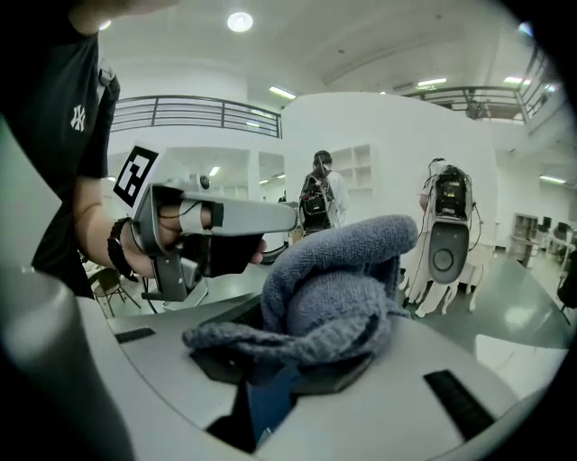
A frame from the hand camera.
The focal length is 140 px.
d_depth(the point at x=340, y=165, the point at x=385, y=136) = 66 centimeters
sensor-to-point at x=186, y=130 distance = 213 centimeters
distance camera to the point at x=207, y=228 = 12 centimeters
